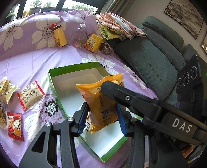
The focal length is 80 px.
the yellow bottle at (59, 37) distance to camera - 351 mm
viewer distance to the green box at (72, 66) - 243 mm
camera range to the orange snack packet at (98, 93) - 103 mm
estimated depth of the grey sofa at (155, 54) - 555 mm
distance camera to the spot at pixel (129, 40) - 644 mm
